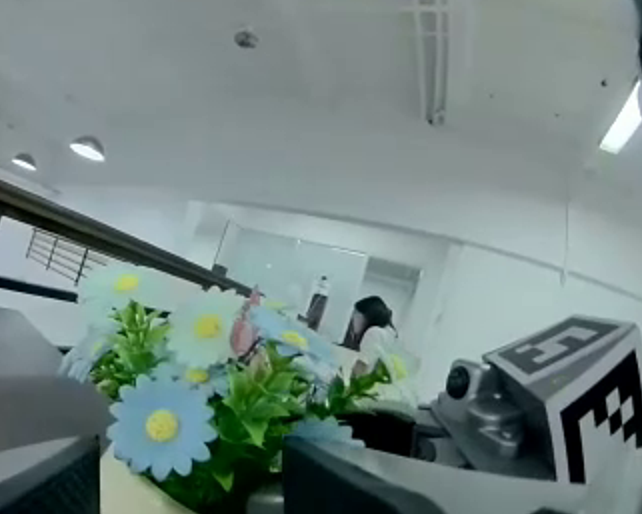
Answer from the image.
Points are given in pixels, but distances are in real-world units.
Q1. Calculate the distance from pixel (x=115, y=127) to pixel (x=131, y=141).
A1. Taking depth into account, pixel (x=115, y=127) and pixel (x=131, y=141) are 0.53 meters apart.

Q2. How far away from the viewer does pixel (x=111, y=183) sit?
A2. Along the camera's viewing axis, pixel (x=111, y=183) is 4.11 meters out.

Q3. How far from the camera would you say pixel (x=205, y=15) is?
A3. Measured from the camera, pixel (x=205, y=15) is 2.49 meters away.

Q4. What's the z-distance of pixel (x=115, y=127) from the camera?
A4. The distance from the camera to pixel (x=115, y=127) is 4.18 meters.

Q5. please estimate depth for pixel (x=131, y=141)
A5. Relative to the camera, pixel (x=131, y=141) sits at a depth of 4.13 meters.

Q6. I want to know how far pixel (x=301, y=231) is from the camera.
A6. From the lens, pixel (x=301, y=231) is about 5.19 meters away.

Q7. Say the depth of pixel (x=41, y=363).
A7. In camera coordinates, pixel (x=41, y=363) has a depth of 0.29 meters.

Q8. Kindly provide the distance between pixel (x=205, y=15) and pixel (x=41, y=363).
A8. A straight line from pixel (x=205, y=15) to pixel (x=41, y=363) would be 3.47 meters long.

